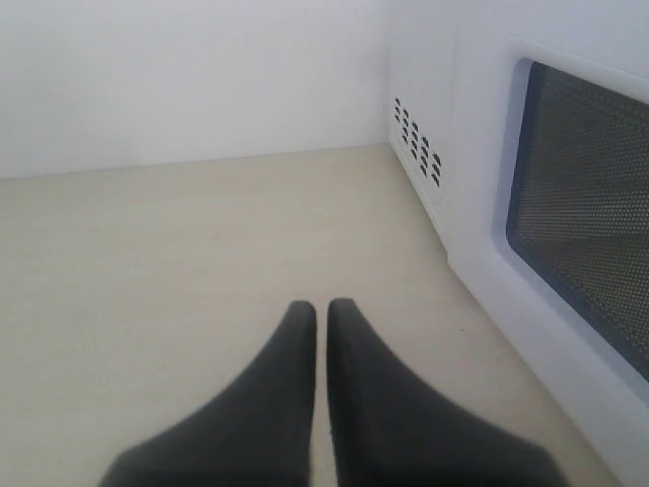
The gripper, to aim squarely at the microwave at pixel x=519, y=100, must move in the image up.
I need to move sideways to line up with the microwave, and the move is 118 millimeters right.
Measured along the approach axis, the fingertips are short of the microwave by 209 millimeters.
